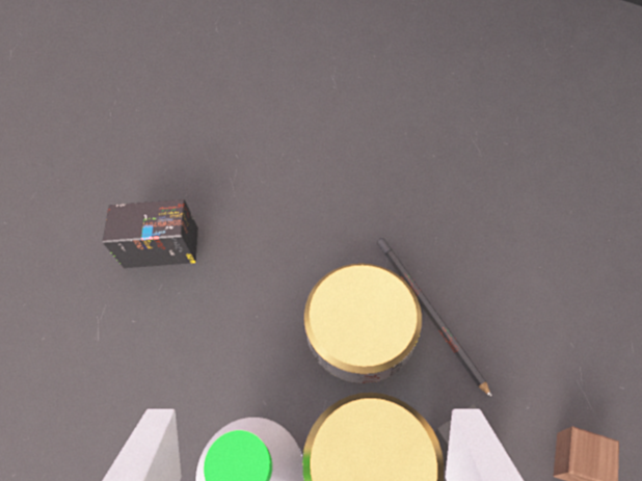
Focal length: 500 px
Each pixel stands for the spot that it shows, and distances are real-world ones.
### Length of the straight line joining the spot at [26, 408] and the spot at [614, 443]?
about 16.0 inches

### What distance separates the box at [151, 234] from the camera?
about 15.2 inches

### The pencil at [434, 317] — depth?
about 15.1 inches

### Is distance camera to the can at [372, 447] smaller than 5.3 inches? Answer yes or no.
no

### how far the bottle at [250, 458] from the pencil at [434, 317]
about 8.0 inches

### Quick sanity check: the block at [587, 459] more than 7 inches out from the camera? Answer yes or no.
yes

